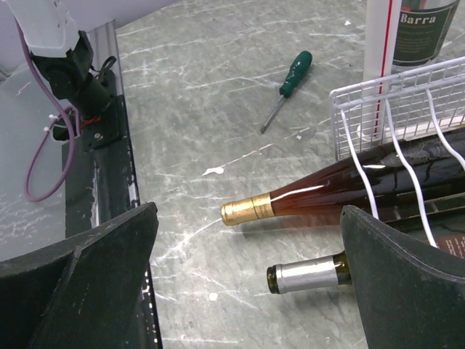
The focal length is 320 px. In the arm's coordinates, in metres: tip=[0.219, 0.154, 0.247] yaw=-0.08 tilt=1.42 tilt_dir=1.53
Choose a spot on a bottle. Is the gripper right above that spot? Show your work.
Bottle: pixel (331, 189)
Going straight down, the gripper lands at: (299, 293)
Error right in the picture ≈ 0.044 m
Error up in the picture ≈ 0.104 m
Picture right, in the arm's axes = (cos(yaw), sin(yaw)) = (cos(-0.08), sin(-0.08)) = (0.997, -0.080)
Picture up, in the arm's axes = (-sin(yaw), cos(yaw)) = (0.080, 0.997)
Move = error right · picture right + error up · picture up = 0.044 · (0.997, -0.080) + 0.104 · (0.080, 0.997) = (0.052, 0.100) m
Goal = tip + move = (0.219, 0.154) + (0.052, 0.100) = (0.271, 0.254) m
Distance to move = √(0.052² + 0.100²) = 0.113 m
Lined up (within 0.02 m)? 0.113 ≥ 0.02, so no
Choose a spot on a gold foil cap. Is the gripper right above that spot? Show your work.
Gold foil cap: pixel (252, 209)
Going straight down, the gripper lands at: (299, 293)
Error right in the picture ≈ -0.048 m
Error up in the picture ≈ 0.094 m
Picture right, in the arm's axes = (cos(yaw), sin(yaw)) = (cos(-0.08), sin(-0.08)) = (0.997, -0.080)
Picture up, in the arm's axes = (-sin(yaw), cos(yaw)) = (0.080, 0.997)
Move = error right · picture right + error up · picture up = -0.048 · (0.997, -0.080) + 0.094 · (0.080, 0.997) = (-0.040, 0.098) m
Goal = tip + move = (0.219, 0.154) + (-0.040, 0.098) = (0.179, 0.252) m
Distance to move = √((-0.040)² + 0.098²) = 0.106 m
Lined up (within 0.02 m)? 0.106 ≥ 0.02, so no
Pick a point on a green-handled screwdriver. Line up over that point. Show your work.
Green-handled screwdriver: pixel (301, 63)
Going straight down, the gripper lands at: (299, 293)
Error right in the picture ≈ 0.023 m
Error up in the picture ≈ 0.350 m
Picture right, in the arm's axes = (cos(yaw), sin(yaw)) = (cos(-0.08), sin(-0.08)) = (0.997, -0.080)
Picture up, in the arm's axes = (-sin(yaw), cos(yaw)) = (0.080, 0.997)
Move = error right · picture right + error up · picture up = 0.023 · (0.997, -0.080) + 0.350 · (0.080, 0.997) = (0.051, 0.347) m
Goal = tip + move = (0.219, 0.154) + (0.051, 0.347) = (0.270, 0.501) m
Distance to move = √(0.051² + 0.347²) = 0.351 m
Already lined up (within 0.02 m)? 0.351 ≥ 0.02, so no
